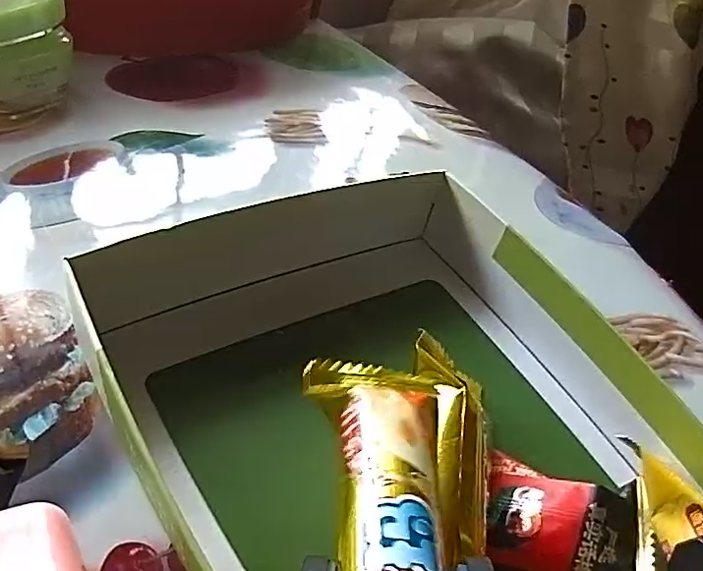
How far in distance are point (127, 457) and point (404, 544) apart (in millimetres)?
93

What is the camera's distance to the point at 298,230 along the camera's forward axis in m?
0.213

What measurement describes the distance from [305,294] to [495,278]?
0.072m

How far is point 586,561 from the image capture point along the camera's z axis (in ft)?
0.451

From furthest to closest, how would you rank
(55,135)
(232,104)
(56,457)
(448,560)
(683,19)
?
(683,19)
(232,104)
(55,135)
(56,457)
(448,560)

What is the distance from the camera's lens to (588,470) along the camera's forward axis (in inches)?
7.25

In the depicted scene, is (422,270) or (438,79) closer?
(422,270)

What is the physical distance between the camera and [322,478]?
164mm

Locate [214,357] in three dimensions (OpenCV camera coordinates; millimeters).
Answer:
(-44, 22, 189)

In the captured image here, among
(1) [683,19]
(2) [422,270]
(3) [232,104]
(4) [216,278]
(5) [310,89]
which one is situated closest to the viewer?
(4) [216,278]

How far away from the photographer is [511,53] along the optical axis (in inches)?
23.54

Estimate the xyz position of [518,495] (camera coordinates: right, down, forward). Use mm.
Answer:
(46, 57, 154)

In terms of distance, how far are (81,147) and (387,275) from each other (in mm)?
168

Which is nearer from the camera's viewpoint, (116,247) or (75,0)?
(116,247)

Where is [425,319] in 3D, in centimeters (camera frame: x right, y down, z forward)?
(2.7, 1.2, 22.0)

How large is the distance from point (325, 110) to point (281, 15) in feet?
0.407

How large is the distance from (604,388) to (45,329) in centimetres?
19.3

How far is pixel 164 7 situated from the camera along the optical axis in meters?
0.351

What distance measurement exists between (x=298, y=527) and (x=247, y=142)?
0.205 metres

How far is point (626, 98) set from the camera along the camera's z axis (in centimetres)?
59.8

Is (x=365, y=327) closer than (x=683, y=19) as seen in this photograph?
Yes

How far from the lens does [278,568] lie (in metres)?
0.142

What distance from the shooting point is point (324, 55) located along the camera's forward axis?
0.412 m
